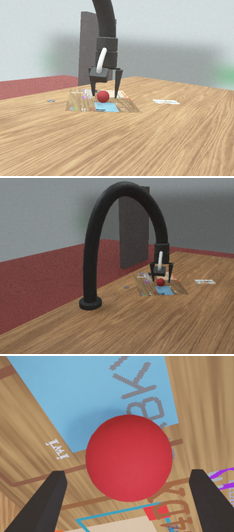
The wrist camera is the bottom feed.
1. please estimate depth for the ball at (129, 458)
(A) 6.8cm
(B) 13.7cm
A
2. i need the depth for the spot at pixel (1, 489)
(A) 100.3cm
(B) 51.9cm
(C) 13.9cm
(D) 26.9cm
C
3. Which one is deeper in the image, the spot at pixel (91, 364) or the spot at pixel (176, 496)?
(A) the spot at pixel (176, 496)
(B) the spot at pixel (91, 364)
A
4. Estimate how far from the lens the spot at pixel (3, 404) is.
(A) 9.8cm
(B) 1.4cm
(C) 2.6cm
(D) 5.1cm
A
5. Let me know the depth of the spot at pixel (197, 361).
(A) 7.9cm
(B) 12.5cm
A
